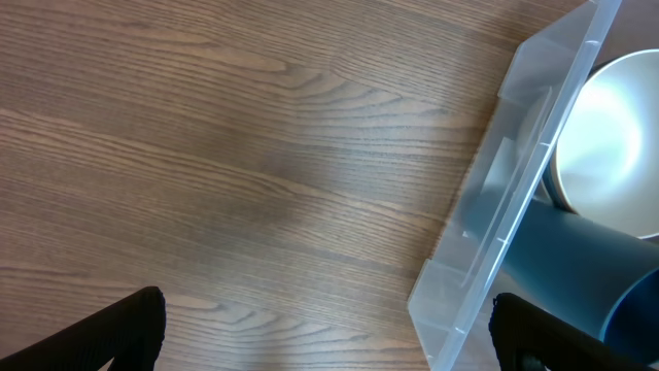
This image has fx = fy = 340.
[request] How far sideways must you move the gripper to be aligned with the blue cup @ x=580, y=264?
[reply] 7.4 in to the right
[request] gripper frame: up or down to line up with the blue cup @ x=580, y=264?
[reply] down
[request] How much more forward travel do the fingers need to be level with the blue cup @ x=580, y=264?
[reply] about 5.1 in
